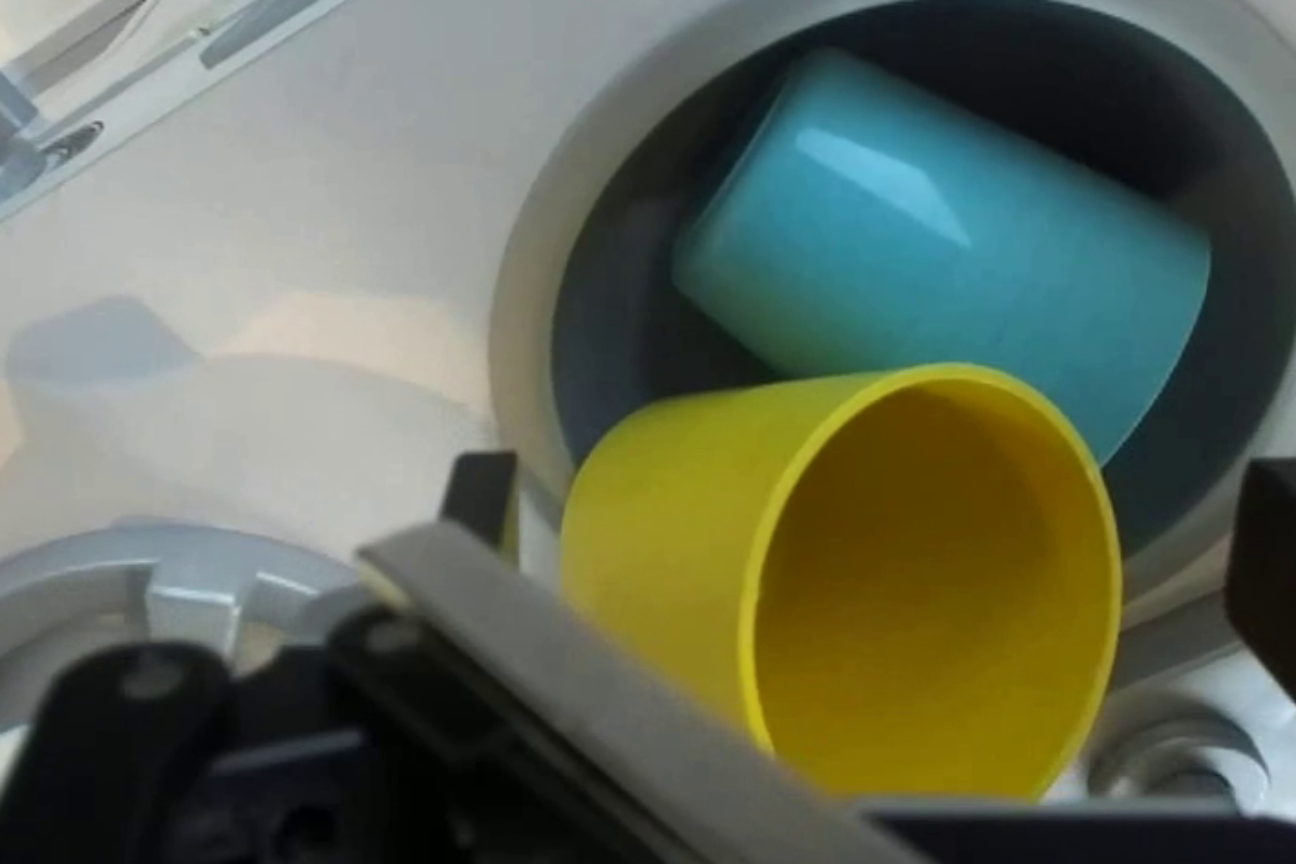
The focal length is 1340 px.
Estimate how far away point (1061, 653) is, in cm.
22.6
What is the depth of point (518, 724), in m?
0.093
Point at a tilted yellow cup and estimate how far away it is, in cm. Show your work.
Location: (668, 519)
Edges: (563, 580), (1121, 580)
Apparent size = 1121 − 563 = 558 px
Real size ≈ 9.8 cm
Distance = focal length × real size ÷ apparent size = 1340 × 9.8 ÷ 558 = 23.5 cm
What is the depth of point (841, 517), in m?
0.258
